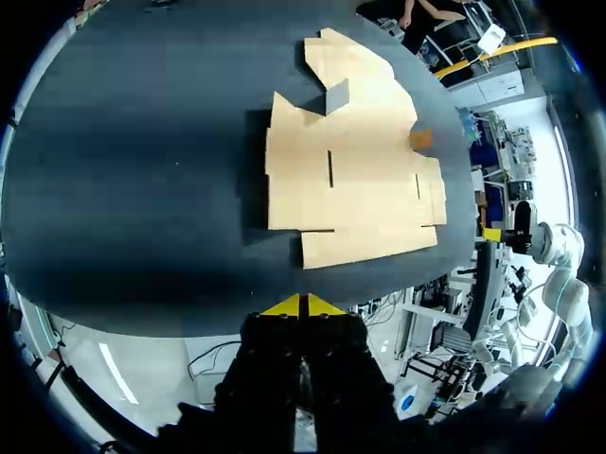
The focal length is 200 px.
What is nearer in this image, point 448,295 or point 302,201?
point 302,201

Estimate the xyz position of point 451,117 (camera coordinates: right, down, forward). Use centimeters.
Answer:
(51.2, -36.6, 48.7)

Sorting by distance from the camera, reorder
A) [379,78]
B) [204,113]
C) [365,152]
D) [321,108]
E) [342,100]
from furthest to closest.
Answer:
[379,78] → [365,152] → [321,108] → [342,100] → [204,113]

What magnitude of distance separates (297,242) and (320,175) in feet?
0.247

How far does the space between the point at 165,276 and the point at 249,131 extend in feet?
0.508

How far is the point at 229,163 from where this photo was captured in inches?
6.57

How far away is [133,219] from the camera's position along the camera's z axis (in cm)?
12.3

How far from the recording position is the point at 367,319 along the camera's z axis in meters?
1.279

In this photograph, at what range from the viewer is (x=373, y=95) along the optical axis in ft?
0.872

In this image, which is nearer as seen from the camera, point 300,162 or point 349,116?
point 300,162

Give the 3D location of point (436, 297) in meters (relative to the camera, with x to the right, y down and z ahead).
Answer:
(1.309, 0.752, 1.579)

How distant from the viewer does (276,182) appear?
0.170 m

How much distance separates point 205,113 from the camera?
0.507 feet

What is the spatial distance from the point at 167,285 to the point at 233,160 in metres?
0.127

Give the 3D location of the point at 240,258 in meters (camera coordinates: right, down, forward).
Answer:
(-0.057, 0.032, 0.169)

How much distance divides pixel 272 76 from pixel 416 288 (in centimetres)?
185.0

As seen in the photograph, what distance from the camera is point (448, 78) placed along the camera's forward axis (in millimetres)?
2131

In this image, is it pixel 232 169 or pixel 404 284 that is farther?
pixel 404 284

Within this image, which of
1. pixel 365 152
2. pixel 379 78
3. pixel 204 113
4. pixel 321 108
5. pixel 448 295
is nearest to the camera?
pixel 204 113

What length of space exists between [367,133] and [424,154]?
0.569ft

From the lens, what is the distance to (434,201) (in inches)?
12.93

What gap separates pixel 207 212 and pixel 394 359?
7.184 ft

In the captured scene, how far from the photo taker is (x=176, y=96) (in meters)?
0.138
